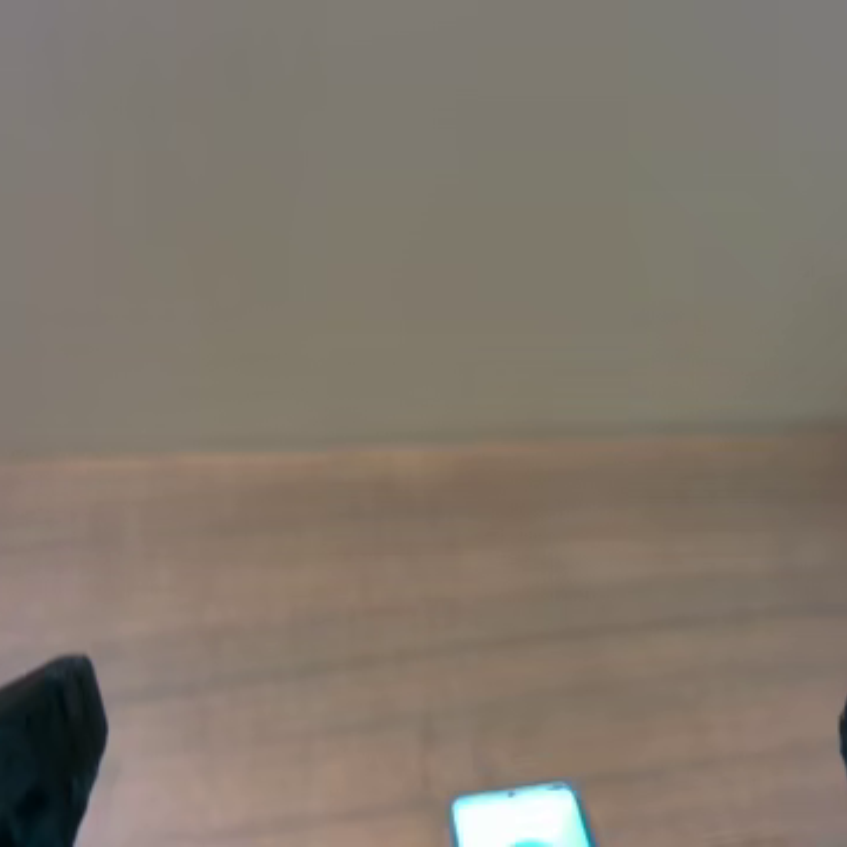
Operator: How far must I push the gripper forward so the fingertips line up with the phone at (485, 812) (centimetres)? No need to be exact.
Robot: ~20 centimetres
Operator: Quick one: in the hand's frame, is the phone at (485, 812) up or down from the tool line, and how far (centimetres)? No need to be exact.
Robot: down by 29 centimetres
